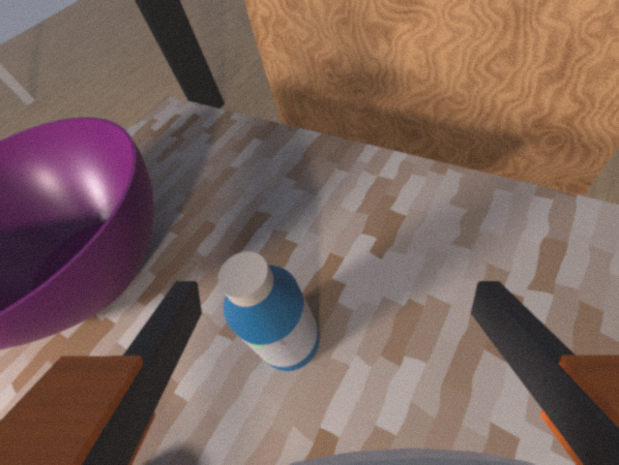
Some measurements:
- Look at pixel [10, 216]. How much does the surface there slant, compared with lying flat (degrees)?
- 58 degrees
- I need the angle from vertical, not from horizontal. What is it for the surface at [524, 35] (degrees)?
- 0 degrees
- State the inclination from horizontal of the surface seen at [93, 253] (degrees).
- 85 degrees
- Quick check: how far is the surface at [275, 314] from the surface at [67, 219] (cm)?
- 35.0 centimeters
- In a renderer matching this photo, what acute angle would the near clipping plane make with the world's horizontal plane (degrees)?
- 37 degrees
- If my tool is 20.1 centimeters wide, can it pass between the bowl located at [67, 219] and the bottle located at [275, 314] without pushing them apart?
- no
